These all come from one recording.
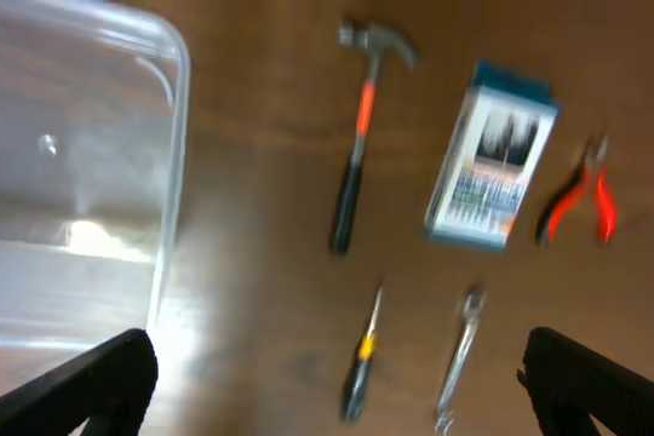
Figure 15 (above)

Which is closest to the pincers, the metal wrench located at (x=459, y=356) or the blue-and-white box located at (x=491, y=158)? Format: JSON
{"answer": "blue-and-white box"}
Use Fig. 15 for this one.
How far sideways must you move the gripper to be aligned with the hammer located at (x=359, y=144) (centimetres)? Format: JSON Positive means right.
{"right_cm": 2.0}
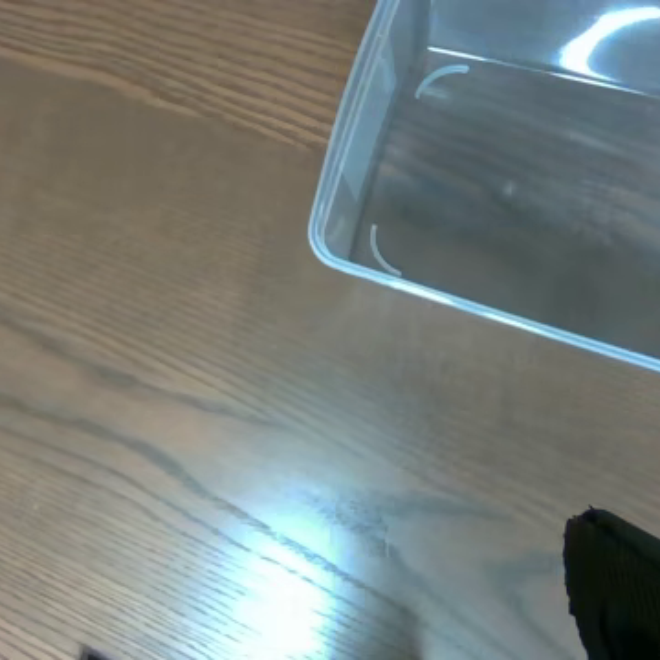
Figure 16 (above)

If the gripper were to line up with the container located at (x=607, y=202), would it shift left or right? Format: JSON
{"answer": "right"}
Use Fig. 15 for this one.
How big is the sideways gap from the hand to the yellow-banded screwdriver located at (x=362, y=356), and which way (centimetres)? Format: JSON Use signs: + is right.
{"right_cm": 2.8}
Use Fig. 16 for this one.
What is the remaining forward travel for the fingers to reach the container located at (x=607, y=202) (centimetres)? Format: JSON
{"answer_cm": 30.3}
